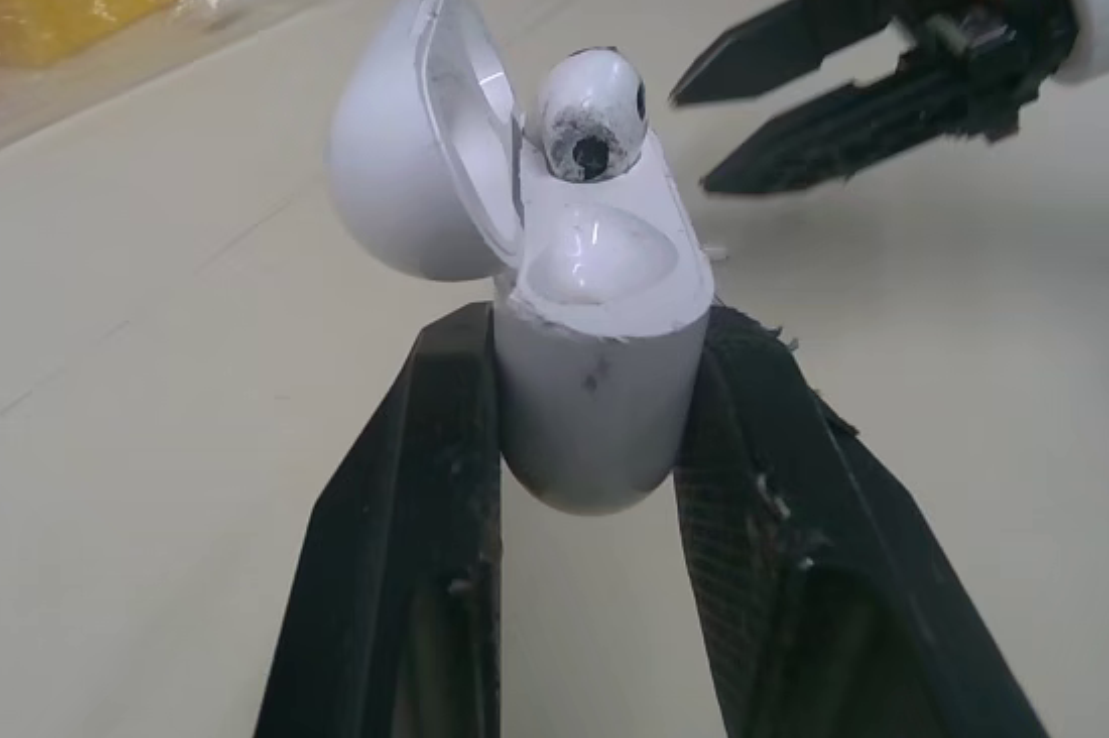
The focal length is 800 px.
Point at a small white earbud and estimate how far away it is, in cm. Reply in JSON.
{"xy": [593, 93], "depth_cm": 8.1}
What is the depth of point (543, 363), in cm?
7.1
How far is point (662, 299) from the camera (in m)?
0.070
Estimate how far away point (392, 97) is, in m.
0.069
